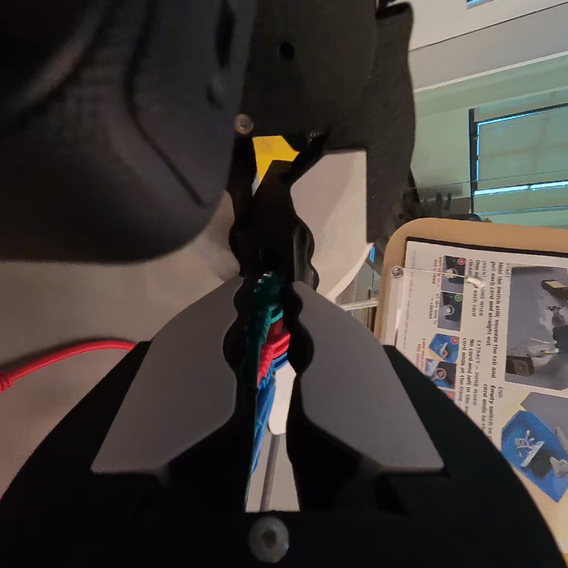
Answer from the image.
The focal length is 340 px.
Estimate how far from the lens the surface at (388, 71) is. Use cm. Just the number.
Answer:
9.2
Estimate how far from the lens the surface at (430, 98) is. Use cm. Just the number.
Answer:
326.3
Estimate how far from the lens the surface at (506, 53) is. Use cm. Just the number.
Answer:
271.8
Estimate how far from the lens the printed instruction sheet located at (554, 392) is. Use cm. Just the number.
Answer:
34.3
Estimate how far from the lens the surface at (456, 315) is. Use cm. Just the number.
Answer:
37.2
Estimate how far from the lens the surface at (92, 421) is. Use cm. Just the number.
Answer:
7.0
